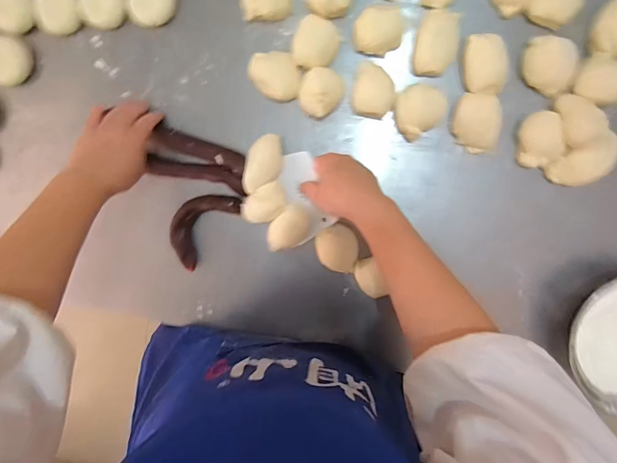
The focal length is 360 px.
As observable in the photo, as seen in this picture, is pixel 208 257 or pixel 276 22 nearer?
pixel 276 22

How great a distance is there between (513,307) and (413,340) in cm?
22.4

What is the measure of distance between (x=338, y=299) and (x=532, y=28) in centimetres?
46.2

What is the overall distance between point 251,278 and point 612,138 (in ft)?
1.683

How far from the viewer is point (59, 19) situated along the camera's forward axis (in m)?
0.503

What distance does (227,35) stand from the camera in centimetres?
50.2

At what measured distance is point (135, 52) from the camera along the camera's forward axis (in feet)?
1.688

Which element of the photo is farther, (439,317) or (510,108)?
(510,108)

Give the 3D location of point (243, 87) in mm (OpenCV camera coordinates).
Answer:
(-93, -208, 510)

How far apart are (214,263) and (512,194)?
44.7 cm

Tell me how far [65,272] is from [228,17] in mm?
389

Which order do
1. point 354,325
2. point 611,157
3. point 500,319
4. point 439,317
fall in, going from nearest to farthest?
point 439,317 → point 611,157 → point 500,319 → point 354,325

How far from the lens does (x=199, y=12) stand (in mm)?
499

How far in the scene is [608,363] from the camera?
495 millimetres

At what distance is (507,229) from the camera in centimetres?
51.4

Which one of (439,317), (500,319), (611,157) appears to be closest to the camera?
(439,317)

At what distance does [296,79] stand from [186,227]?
262mm

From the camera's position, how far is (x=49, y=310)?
361mm

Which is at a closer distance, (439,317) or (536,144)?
(439,317)

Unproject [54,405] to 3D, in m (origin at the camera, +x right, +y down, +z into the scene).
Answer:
(-0.193, 0.132, 0.288)

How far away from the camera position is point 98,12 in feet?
1.633

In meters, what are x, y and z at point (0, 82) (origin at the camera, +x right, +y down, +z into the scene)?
(-0.464, -0.226, 0.534)

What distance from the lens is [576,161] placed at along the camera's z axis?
0.458 m
